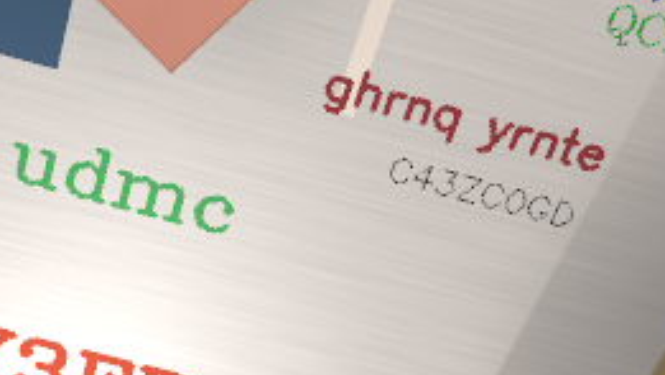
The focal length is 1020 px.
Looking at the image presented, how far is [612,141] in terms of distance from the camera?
234 mm

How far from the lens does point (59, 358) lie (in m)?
0.246

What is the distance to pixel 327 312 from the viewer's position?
0.246m

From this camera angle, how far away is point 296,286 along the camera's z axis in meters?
0.242

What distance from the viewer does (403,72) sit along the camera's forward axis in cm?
22.4

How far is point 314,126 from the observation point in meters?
0.227

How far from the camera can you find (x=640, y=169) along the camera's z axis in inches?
9.32

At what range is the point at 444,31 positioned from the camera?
221 mm
